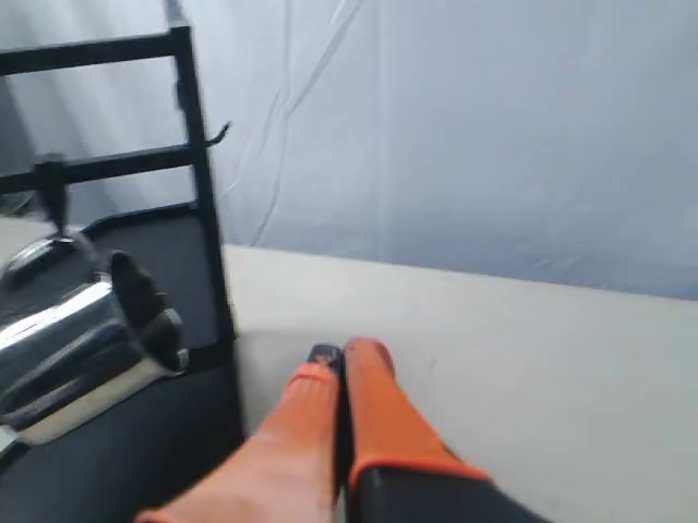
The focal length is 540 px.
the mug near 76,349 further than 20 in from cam Nope.
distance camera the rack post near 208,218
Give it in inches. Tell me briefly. Roughly 12.9 in from the viewpoint.
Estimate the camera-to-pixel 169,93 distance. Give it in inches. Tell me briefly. Roughly 33.4 in.
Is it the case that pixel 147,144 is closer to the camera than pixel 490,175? Nope.
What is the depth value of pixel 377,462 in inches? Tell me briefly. Around 2.8 in.
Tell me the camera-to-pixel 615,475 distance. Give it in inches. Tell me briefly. It's 19.2 in away.
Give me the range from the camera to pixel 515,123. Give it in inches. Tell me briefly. 27.5 in from the camera.
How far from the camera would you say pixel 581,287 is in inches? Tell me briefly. 31.2 in, roughly.
